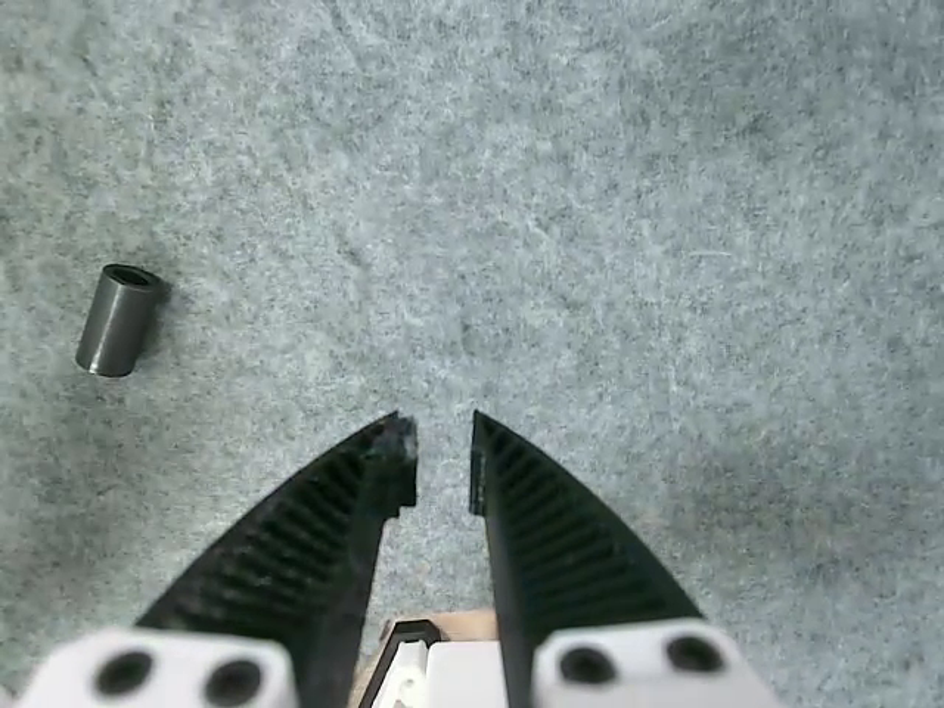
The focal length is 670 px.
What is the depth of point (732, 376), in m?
0.220
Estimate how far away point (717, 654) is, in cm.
7.7
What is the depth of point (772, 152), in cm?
20.0
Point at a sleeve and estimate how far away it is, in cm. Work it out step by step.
Pixel: (120, 319)
Endpoints: (103, 377), (138, 267)
Size in pixels = sqrt((138 - 103)^2 + (377 - 267)^2) = 115 px
Real size ≈ 3.8 cm
Depth = focal length * real size / size in pixels = 670 * 3.8 / 115 = 22.1 cm
